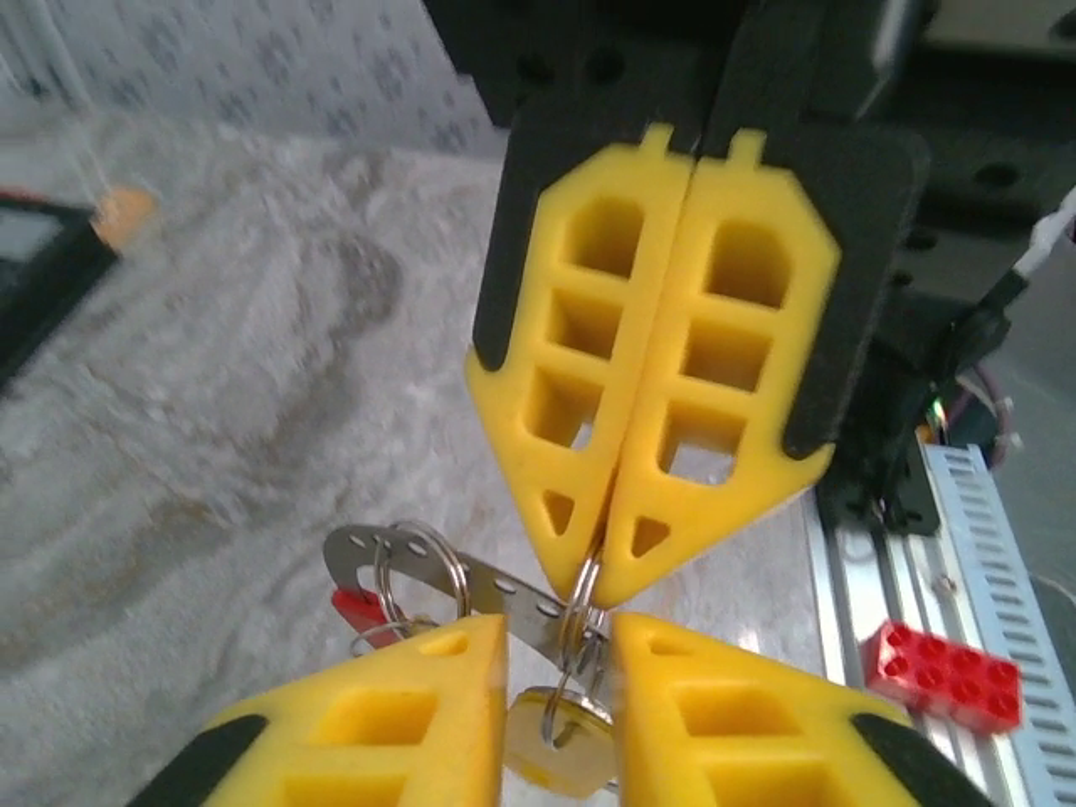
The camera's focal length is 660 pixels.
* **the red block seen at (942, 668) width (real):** 1.5 in.
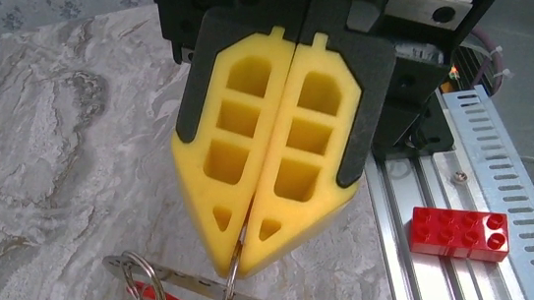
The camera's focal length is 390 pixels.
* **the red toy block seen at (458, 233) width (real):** 1.4 in.
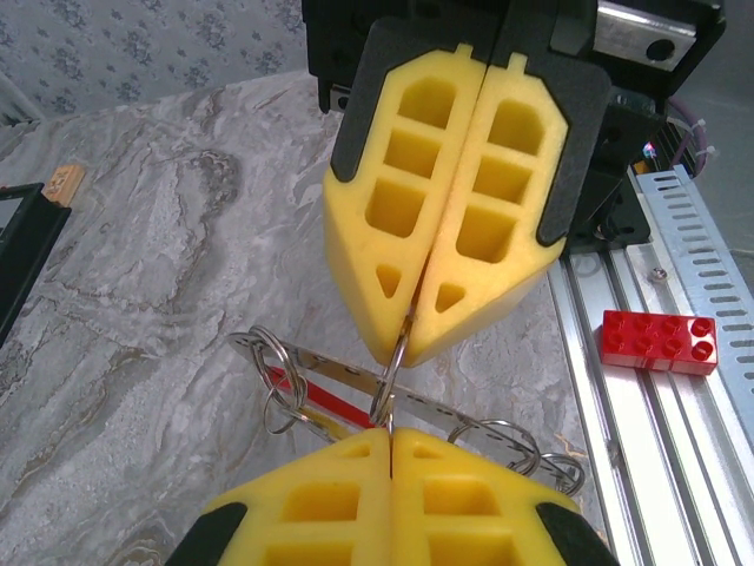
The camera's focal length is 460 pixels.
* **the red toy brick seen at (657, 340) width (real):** 1.4 in.
